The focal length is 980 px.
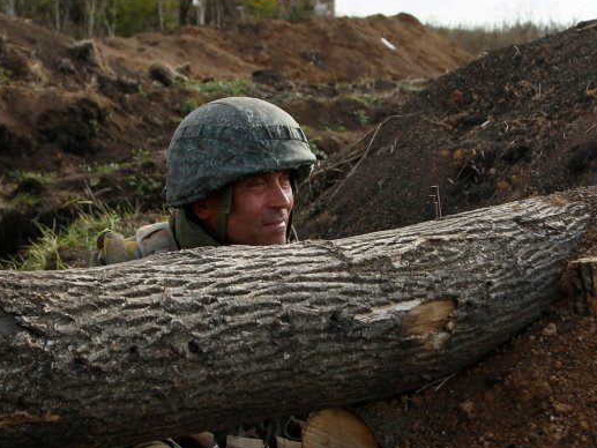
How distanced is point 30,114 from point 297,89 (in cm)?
443

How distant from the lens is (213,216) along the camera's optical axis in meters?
3.95

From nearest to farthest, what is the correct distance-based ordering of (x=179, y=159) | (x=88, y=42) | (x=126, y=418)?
(x=126, y=418)
(x=179, y=159)
(x=88, y=42)

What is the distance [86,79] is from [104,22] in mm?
7902

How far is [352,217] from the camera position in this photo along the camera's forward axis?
23.0 ft

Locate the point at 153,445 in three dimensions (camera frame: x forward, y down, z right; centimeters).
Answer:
(330, 75, -49)

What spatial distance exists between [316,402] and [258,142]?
128 cm

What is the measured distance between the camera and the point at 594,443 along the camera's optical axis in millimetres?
2706

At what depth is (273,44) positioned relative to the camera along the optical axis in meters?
19.1

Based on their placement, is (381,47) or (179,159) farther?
(381,47)

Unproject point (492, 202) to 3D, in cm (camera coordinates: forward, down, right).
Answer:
(617, -13, 120)

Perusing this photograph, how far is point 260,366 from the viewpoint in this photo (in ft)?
8.89

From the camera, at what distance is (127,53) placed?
16.3 meters

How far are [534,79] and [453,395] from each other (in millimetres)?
4687

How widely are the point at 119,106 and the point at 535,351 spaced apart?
390 inches

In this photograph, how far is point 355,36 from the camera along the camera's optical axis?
19.8 m

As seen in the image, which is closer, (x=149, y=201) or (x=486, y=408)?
(x=486, y=408)

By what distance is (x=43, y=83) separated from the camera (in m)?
12.2

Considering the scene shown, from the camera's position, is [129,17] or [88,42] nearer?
[88,42]

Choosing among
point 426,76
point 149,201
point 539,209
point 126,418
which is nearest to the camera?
point 126,418

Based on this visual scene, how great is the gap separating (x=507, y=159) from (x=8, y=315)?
4.58 m

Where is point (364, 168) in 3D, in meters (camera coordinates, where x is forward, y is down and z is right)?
(7.61, -0.43, 0.50)

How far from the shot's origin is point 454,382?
307 centimetres
